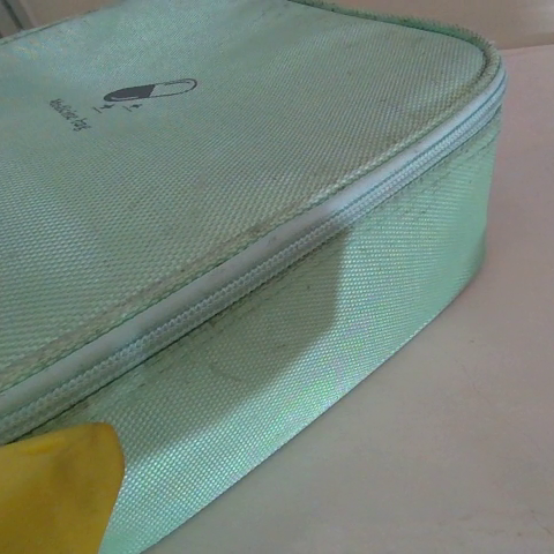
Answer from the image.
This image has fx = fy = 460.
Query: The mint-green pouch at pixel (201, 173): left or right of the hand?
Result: Left.
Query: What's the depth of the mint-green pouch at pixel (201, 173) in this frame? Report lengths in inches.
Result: ~5.5 inches.
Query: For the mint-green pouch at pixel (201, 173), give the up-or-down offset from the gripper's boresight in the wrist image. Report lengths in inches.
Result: Up by 1.6 inches.
